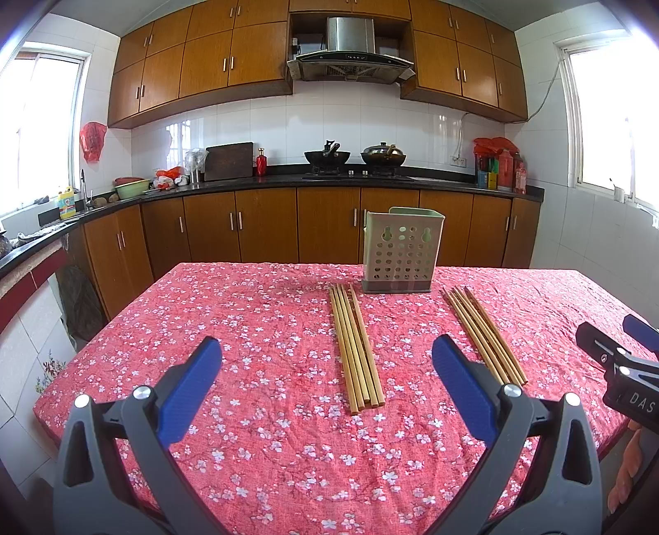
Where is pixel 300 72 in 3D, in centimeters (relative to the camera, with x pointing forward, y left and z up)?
(142.3, 20.2, 142.1)

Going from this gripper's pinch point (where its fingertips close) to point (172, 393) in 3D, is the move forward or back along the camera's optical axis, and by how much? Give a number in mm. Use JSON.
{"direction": "back", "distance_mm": 65}

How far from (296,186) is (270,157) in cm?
65.5

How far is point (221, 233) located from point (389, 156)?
1.194 metres

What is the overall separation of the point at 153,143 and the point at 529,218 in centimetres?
329.5

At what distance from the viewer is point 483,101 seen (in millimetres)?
1352

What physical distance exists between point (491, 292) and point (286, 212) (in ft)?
4.064

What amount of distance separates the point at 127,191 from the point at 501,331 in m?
2.364

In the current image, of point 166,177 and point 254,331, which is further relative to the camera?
point 166,177

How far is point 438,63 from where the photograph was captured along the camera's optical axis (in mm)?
1251

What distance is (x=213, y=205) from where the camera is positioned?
141.6cm

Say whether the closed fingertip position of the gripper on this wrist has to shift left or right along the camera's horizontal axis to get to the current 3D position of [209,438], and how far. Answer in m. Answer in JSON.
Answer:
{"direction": "left", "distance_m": 0.107}

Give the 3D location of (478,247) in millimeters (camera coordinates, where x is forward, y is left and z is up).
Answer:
(1590, -1078, 152)

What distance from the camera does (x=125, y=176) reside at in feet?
5.507

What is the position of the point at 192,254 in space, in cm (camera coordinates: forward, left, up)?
(153.9, 91.9, 9.6)

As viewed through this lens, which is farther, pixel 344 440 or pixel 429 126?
pixel 429 126

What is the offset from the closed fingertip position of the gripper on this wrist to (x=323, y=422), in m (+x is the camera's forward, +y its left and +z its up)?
(0.072, 0.005, -0.107)

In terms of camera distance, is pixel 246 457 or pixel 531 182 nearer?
pixel 246 457

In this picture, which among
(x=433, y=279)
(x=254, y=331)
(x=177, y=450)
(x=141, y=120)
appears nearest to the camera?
(x=177, y=450)

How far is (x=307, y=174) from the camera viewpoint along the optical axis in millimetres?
1651

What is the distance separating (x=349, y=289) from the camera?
45.1cm

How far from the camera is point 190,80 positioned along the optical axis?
1232 millimetres

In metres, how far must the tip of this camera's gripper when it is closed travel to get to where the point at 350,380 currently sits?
0.146

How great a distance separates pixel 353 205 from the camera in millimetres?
1464

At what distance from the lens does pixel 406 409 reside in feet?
0.700

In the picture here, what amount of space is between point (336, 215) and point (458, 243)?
863mm

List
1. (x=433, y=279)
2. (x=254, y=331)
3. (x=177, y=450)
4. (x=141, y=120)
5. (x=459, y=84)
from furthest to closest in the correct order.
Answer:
(x=141, y=120) → (x=459, y=84) → (x=433, y=279) → (x=254, y=331) → (x=177, y=450)
